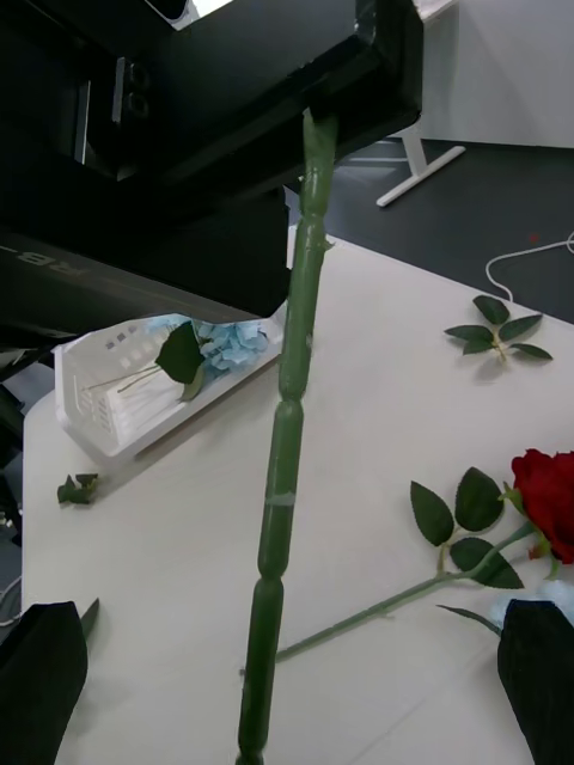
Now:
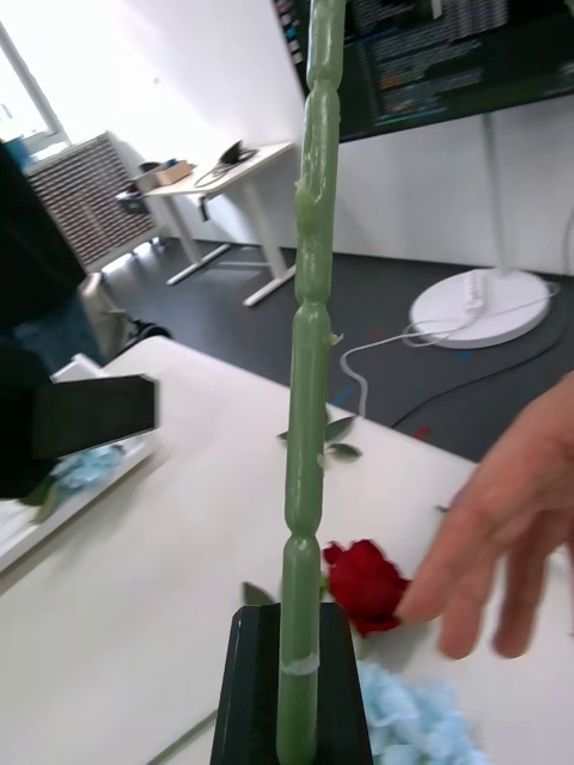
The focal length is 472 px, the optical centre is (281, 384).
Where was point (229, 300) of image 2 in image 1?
[360, 199]
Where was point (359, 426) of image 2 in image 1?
[547, 326]
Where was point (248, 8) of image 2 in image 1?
out of view
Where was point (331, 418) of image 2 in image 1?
[511, 316]
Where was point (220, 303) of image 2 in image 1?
[350, 203]
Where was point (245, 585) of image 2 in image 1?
[412, 483]
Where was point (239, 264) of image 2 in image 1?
[373, 160]
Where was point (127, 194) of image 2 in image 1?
hidden
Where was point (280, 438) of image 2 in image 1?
[446, 333]
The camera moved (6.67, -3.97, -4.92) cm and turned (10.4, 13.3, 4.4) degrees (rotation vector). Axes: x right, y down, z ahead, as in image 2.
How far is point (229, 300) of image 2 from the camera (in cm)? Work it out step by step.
Same point in image 1: (360, 199)
Lens distortion: small
Corrected for the turn = (360, 199) rotated by (-10.4, -13.3, -4.4) degrees = (238, 293)
Disparity in x = 238 - 229 = 9 px, too small to triangulate
Depth ≈ 308.8 cm
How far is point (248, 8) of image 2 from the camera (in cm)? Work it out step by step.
Same point in image 1: out of view, so can't triangulate
Depth ≈ 220.2 cm
